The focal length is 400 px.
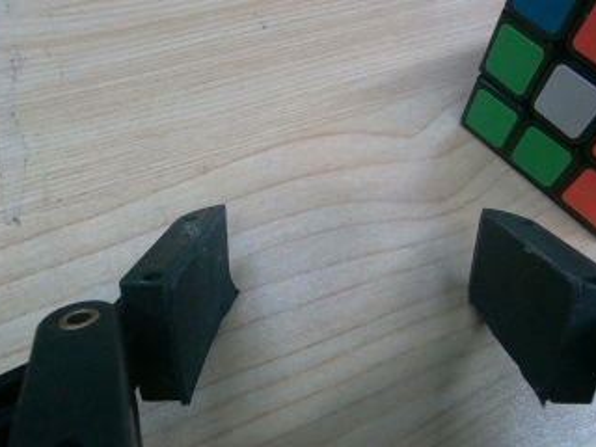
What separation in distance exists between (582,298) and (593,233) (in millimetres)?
100

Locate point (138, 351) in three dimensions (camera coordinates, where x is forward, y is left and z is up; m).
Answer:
(0.074, 0.029, -0.023)

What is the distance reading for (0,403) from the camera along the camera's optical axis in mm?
62

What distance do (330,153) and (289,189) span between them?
2.3 cm

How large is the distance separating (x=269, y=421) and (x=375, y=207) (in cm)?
8.0

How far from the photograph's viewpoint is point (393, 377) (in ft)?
0.400

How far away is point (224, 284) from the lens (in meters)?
0.099

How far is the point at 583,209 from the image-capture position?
14.4cm

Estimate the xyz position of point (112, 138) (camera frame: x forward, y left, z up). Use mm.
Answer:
(158, 71, 33)

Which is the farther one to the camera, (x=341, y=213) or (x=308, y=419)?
(x=341, y=213)

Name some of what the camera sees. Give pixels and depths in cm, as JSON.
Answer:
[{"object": "cube", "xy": [595, 103], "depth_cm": 12.4}]

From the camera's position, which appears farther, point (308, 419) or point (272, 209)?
point (272, 209)

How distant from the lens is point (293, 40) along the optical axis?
189mm

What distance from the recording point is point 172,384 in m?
0.076

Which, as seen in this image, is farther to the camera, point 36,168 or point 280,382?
point 36,168

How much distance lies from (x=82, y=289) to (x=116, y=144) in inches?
2.28

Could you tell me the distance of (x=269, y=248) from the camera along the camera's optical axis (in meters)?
0.140

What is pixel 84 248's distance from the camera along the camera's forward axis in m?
0.136
